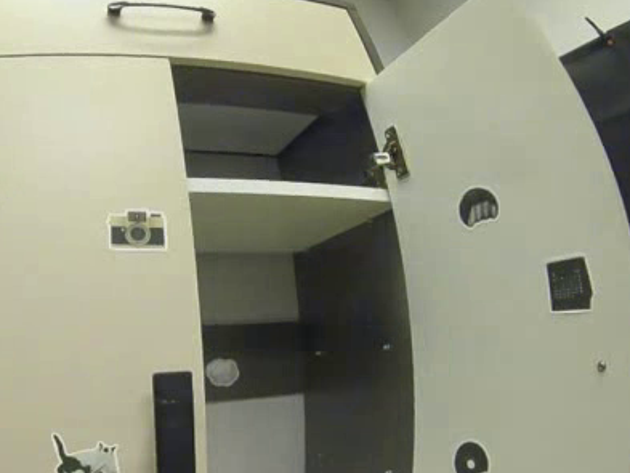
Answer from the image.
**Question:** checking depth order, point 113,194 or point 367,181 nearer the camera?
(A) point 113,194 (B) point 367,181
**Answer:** (A) point 113,194

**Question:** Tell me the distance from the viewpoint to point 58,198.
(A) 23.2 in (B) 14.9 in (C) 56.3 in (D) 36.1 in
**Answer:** (B) 14.9 in

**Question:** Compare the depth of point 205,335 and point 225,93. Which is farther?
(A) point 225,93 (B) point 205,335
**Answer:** (B) point 205,335

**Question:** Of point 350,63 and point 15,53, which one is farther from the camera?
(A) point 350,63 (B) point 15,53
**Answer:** (A) point 350,63

